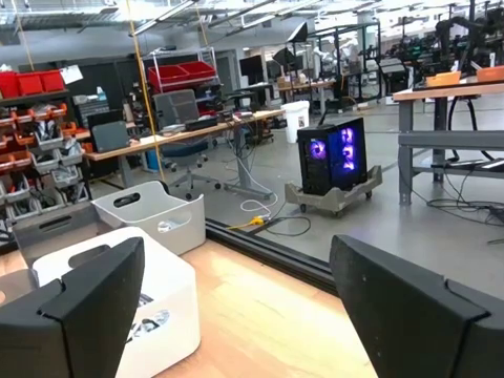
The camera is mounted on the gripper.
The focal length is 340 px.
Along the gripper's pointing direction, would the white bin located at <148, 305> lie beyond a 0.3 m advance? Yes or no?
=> no
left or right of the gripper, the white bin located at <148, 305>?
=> left
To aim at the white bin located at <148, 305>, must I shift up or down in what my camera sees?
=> down
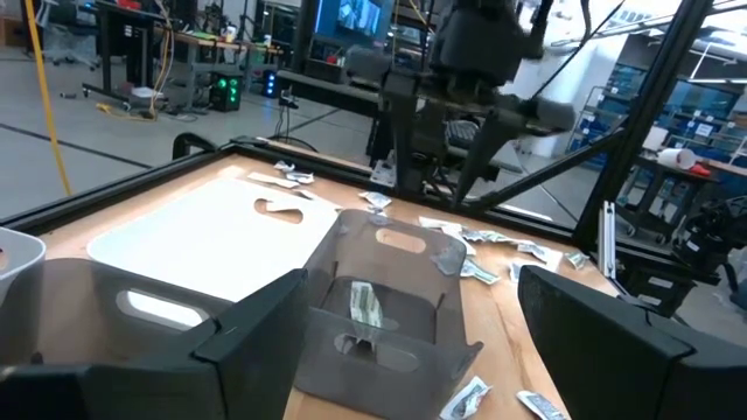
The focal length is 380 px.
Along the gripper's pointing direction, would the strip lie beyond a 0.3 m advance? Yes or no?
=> no
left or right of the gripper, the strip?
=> left
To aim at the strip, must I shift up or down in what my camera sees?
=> down
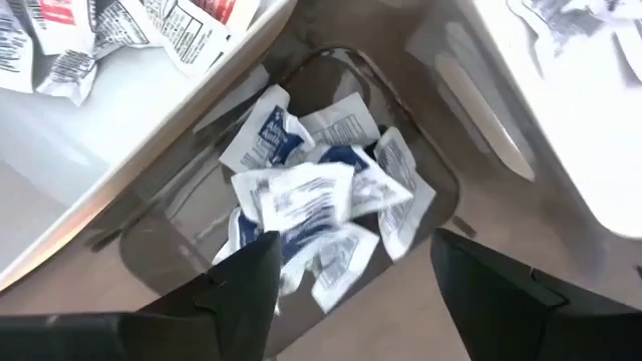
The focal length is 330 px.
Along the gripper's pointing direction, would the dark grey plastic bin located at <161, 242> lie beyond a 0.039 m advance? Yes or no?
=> yes
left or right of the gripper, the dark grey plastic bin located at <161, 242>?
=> left
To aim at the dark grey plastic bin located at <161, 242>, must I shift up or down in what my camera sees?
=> down
